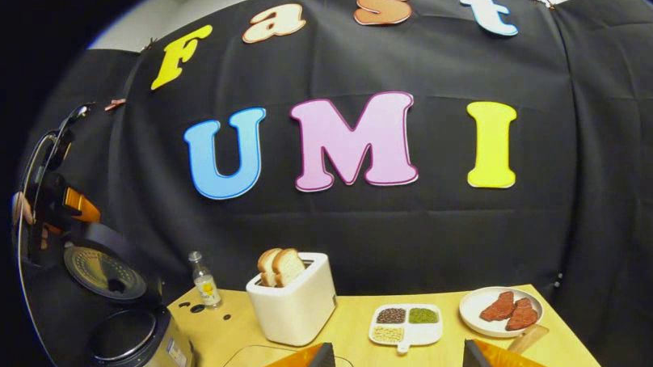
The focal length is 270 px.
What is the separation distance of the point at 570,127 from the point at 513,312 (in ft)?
2.463

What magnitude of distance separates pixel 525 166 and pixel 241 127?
0.914 meters

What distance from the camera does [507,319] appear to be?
0.382 meters

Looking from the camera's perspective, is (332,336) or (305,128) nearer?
(332,336)

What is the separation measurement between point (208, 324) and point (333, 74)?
2.899ft

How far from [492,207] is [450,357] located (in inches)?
20.85

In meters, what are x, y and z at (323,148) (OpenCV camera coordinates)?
(-0.012, -0.117, 0.764)

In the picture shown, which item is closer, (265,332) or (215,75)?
(265,332)

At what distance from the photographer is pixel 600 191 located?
483 millimetres

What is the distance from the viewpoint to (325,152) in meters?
0.767

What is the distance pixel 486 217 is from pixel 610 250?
1.546 feet

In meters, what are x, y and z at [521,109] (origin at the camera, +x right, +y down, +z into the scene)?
(0.587, -0.311, 0.634)

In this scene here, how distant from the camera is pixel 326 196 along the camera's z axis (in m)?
0.767

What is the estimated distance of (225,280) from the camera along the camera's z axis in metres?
0.839

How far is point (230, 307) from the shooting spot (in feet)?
2.191

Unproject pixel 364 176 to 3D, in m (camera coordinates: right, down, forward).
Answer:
(0.107, -0.023, 0.743)

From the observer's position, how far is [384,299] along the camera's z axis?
24.05 inches

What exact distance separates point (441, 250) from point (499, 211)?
0.767 feet

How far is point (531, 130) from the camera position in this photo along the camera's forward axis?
2.065 feet

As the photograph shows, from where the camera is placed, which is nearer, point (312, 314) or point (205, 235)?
point (312, 314)

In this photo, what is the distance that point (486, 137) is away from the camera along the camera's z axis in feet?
2.182
